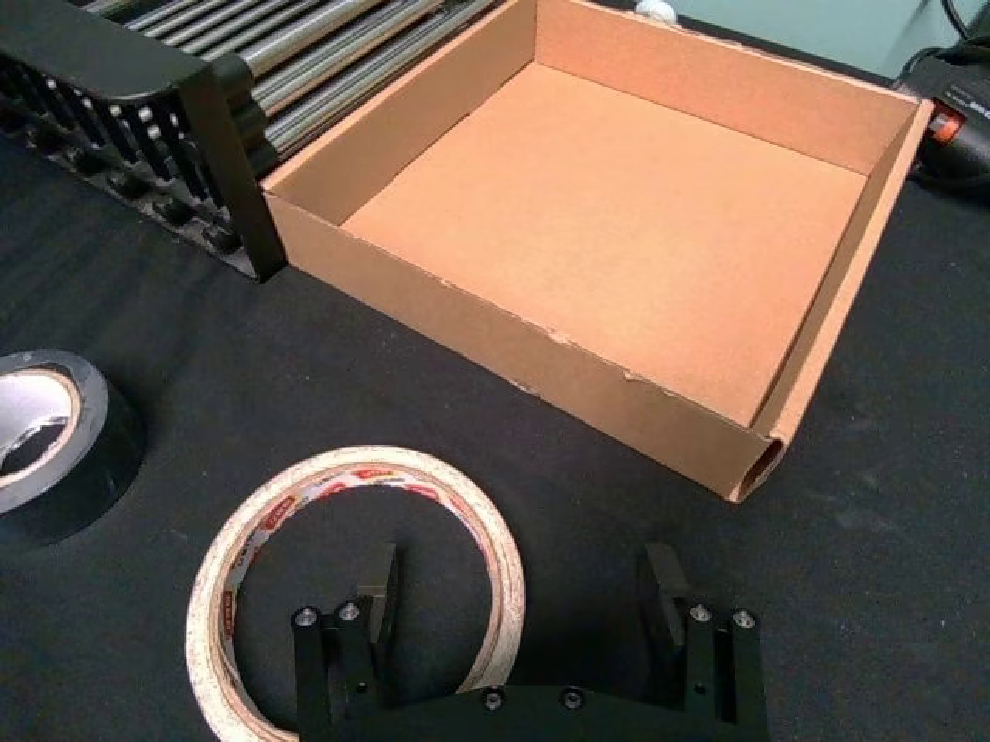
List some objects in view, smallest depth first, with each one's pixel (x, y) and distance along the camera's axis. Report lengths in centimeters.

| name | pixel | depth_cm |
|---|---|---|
| masking tape roll | [220, 693] | 15.4 |
| black tape roll | [70, 445] | 17.8 |
| black roller conveyor | [178, 110] | 18.6 |
| cardboard box | [665, 238] | 26.1 |
| black electronic device | [955, 150] | 26.3 |

